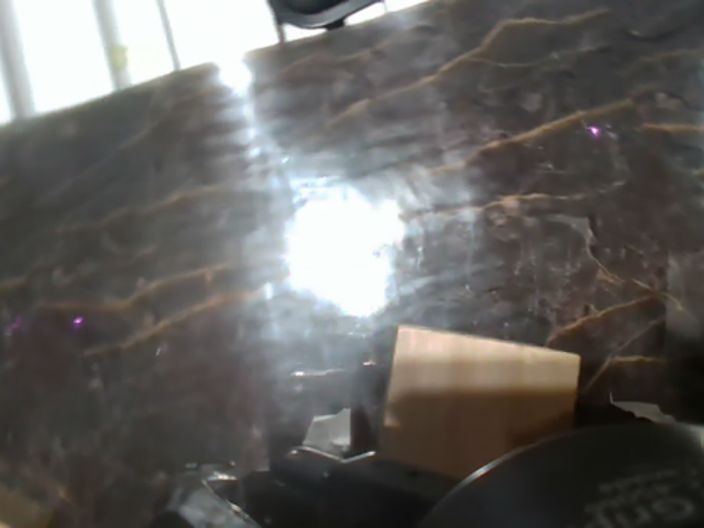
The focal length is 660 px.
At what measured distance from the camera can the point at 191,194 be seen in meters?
0.277

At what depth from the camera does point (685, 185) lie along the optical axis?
27.1 cm

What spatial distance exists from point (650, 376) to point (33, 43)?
29.1cm

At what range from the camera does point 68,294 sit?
0.274 metres

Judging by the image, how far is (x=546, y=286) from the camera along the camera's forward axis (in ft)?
0.882

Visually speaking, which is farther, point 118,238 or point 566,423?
point 118,238

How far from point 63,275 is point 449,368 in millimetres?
165

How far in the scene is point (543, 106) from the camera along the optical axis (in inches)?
10.85

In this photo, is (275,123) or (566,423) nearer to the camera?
(566,423)

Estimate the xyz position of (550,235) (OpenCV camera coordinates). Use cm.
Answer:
(8.1, -1.2, 27.1)

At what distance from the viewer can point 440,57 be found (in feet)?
0.916

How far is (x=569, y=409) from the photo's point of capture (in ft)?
0.679

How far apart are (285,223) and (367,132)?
0.051 m

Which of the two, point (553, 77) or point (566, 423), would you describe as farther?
point (553, 77)

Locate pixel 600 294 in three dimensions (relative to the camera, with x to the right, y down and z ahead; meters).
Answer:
(0.100, 0.012, 0.268)

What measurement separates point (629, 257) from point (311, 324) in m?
0.132

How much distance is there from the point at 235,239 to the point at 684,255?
0.182m

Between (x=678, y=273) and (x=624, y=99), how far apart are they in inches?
2.95

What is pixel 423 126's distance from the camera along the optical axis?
277 mm

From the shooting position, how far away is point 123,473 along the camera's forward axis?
0.266m

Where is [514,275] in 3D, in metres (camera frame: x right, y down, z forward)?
(0.066, 0.004, 0.270)
